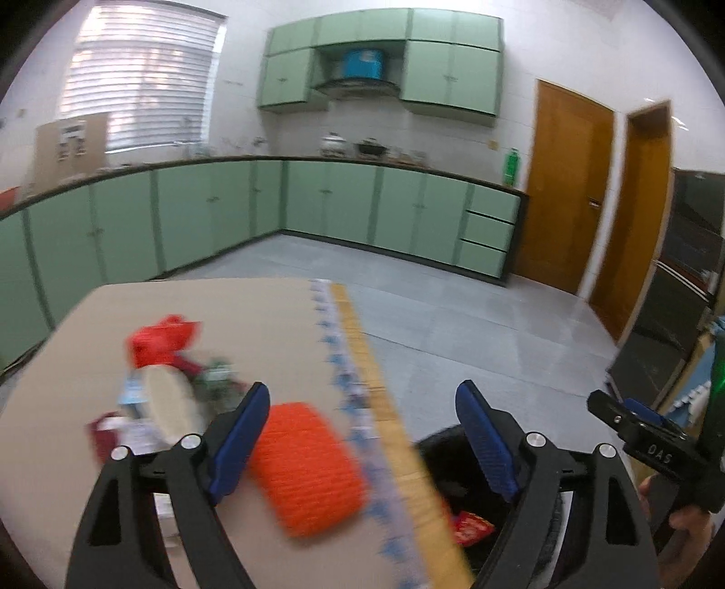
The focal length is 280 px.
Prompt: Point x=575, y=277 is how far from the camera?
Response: ~215.5 cm

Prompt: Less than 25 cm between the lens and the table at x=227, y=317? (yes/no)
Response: no

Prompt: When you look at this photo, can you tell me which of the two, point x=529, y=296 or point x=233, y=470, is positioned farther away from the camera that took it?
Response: point x=529, y=296

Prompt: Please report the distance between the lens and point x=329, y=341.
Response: ~35.7 cm

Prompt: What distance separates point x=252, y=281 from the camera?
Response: ~48.7 cm

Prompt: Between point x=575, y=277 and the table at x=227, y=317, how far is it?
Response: ~293.5 cm

